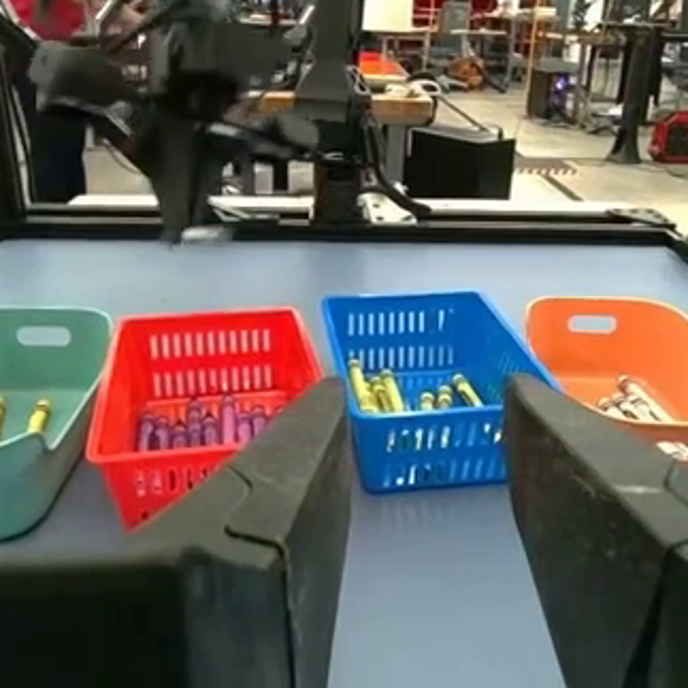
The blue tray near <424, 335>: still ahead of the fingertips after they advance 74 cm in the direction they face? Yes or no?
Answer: No
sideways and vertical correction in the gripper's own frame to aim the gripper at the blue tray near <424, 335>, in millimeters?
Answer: Right: 34 mm / down: 132 mm
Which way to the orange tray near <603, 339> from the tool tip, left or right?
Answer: Right
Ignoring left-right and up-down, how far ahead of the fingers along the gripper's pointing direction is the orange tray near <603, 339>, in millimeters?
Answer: ~340 mm
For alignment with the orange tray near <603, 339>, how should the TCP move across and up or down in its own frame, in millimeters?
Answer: Right: 156 mm / down: 132 mm
